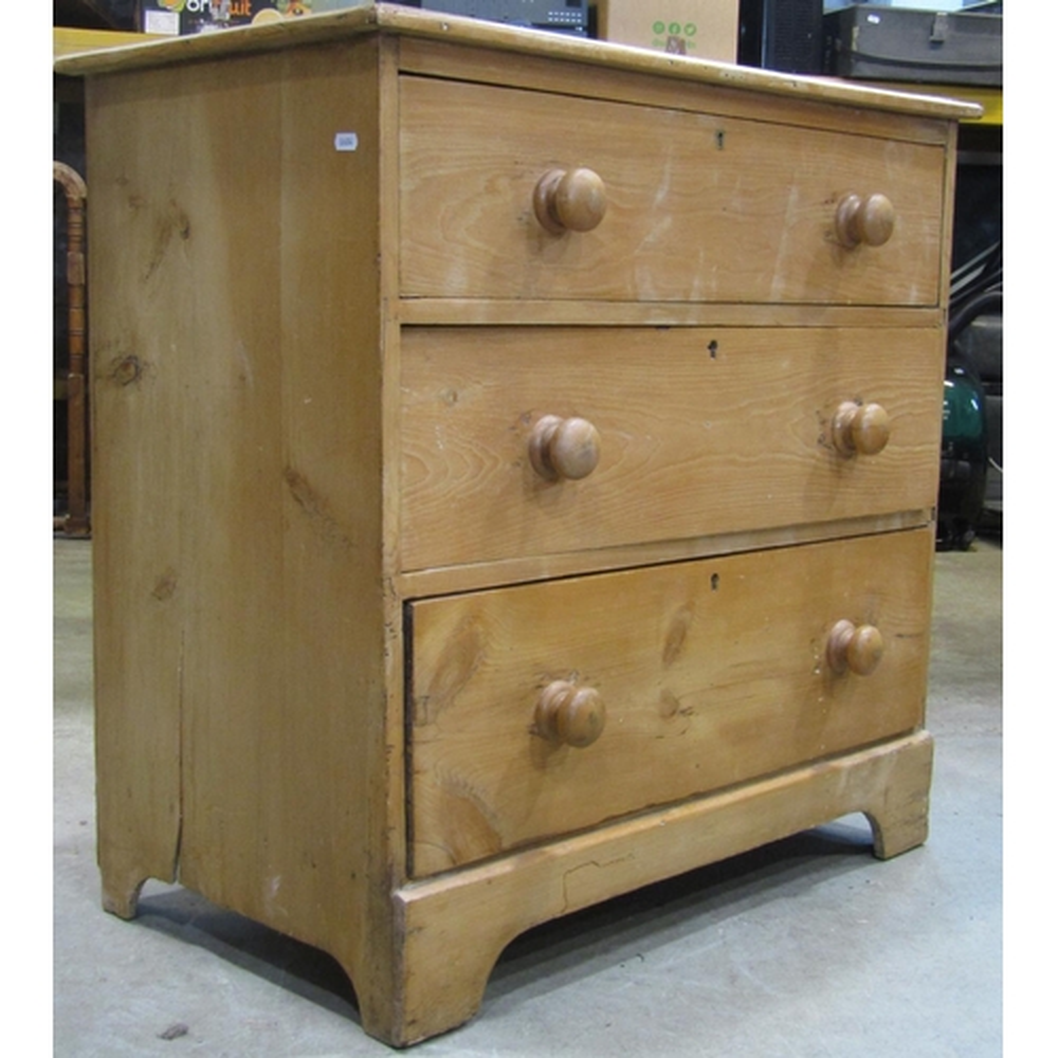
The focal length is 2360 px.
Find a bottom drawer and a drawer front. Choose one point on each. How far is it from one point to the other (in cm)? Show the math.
Bottom drawer: pixel (654, 686), depth: about 248.0 cm
Drawer front: pixel (654, 204), depth: about 241.2 cm
Gap in the image plane: about 49.8 cm
Depth gap = 248.0 - 241.2 = 6.8 cm
Total distance = sqrt(gap in the image plane^2 + depth gap^2) = sqrt(49.8^2 + 6.8^2) = 50.3 cm
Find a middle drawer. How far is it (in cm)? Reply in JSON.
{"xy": [654, 434], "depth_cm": 243.8}
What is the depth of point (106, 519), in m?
2.50
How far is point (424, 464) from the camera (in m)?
2.22
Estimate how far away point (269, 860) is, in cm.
237.7
